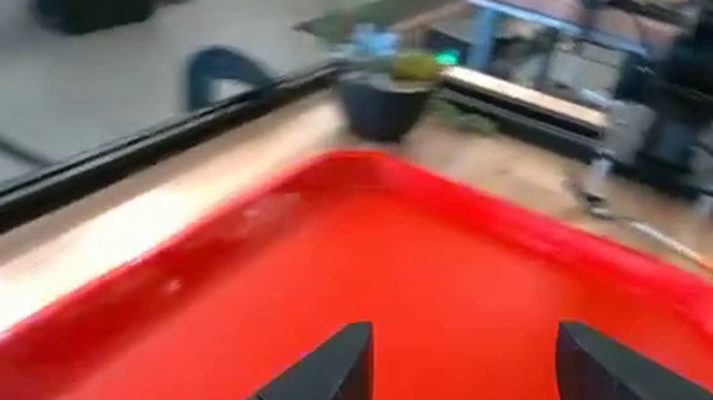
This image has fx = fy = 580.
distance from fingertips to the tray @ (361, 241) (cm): 31
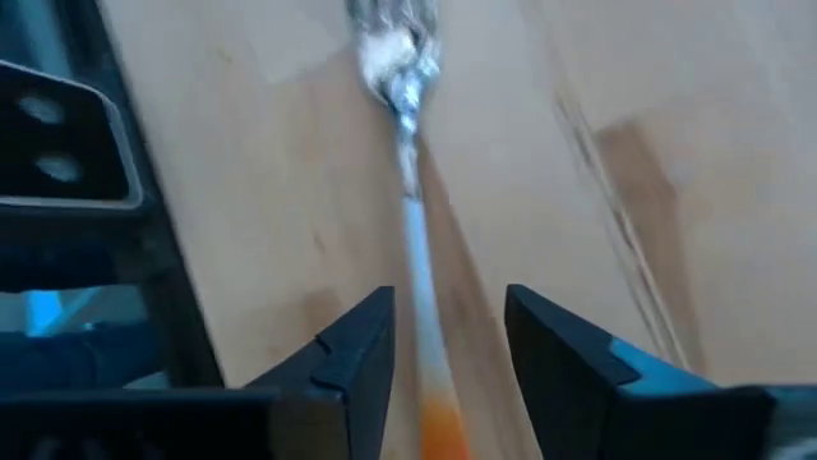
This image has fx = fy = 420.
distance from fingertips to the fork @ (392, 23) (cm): 9
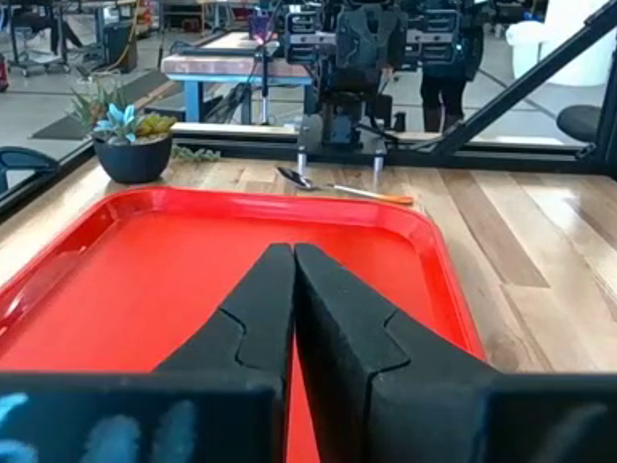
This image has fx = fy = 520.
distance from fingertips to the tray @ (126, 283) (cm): 37
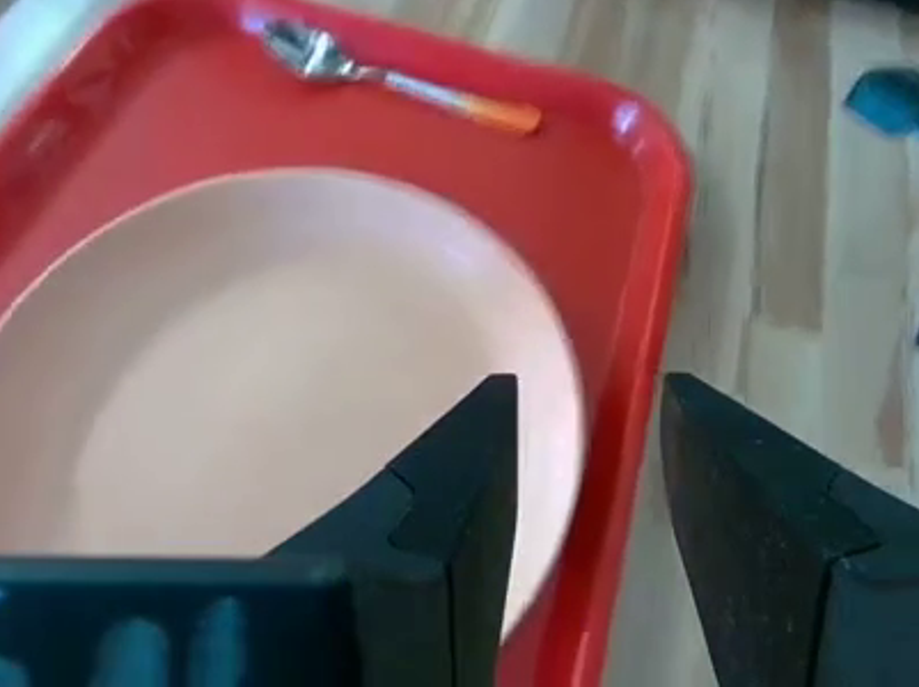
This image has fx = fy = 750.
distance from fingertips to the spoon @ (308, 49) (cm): 40
